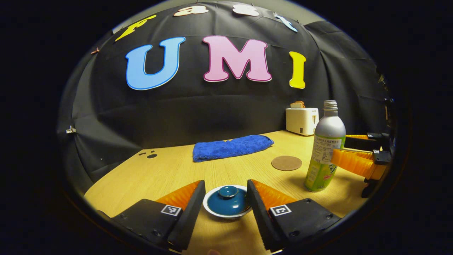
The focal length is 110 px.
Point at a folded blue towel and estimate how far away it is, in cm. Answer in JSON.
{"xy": [231, 148], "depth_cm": 39.8}
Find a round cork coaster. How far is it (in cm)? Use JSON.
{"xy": [286, 163], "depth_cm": 26.9}
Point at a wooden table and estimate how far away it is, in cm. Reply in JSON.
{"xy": [170, 170], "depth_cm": 30.6}
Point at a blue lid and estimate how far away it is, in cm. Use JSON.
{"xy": [228, 202], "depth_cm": 11.2}
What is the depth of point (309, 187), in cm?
14.2
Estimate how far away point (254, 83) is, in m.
0.488
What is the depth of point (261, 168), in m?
0.270
